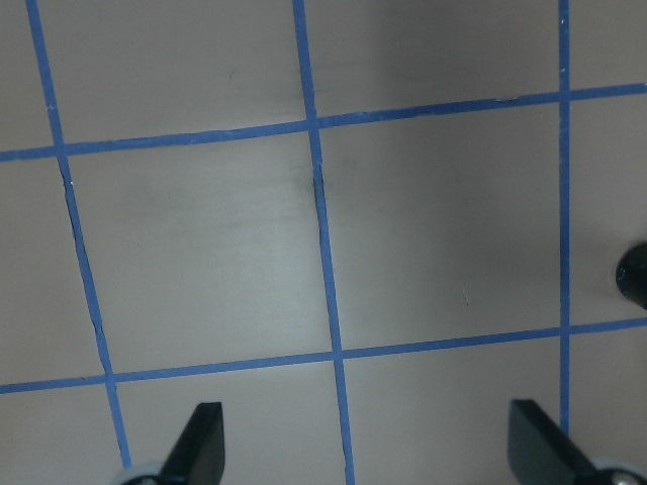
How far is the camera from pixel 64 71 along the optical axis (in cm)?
43.1

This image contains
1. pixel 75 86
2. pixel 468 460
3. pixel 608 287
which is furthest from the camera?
pixel 468 460

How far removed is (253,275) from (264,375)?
0.110 meters

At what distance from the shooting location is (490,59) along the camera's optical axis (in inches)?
17.19

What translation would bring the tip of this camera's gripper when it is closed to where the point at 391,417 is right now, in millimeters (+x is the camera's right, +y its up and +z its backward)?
(58, -133, -348)

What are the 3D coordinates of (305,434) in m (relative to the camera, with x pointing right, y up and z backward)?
(-0.024, -0.211, -0.511)

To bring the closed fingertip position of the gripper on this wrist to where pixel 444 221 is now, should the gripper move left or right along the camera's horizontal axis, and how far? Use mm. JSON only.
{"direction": "right", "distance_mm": 104}

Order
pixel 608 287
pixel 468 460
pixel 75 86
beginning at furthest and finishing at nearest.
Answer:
pixel 468 460, pixel 608 287, pixel 75 86

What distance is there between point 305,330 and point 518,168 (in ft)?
0.879

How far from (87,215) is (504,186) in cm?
41.1

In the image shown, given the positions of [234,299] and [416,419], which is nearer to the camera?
[234,299]

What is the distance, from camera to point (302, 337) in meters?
0.488

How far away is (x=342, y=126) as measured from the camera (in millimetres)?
446

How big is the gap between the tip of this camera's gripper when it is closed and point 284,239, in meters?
0.317

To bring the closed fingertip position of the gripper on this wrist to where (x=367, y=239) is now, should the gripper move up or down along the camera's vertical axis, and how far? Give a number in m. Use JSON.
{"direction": "up", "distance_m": 0.060}

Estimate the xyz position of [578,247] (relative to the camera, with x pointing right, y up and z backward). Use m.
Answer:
(0.255, -0.005, -0.474)

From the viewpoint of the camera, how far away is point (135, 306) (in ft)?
1.568

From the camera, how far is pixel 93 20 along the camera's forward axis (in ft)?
1.387

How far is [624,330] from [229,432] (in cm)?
43.6

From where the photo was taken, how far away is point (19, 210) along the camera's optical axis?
0.456 m

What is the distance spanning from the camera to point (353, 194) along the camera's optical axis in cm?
45.9

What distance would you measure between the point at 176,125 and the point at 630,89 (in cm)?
43.4

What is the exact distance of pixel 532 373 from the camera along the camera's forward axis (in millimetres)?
501

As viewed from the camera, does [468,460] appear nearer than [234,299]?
No

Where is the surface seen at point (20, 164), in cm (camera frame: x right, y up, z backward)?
(-29.5, 7.5, -44.7)

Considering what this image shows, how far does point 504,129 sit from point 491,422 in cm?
31.3

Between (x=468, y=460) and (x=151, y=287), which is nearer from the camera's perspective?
(x=151, y=287)
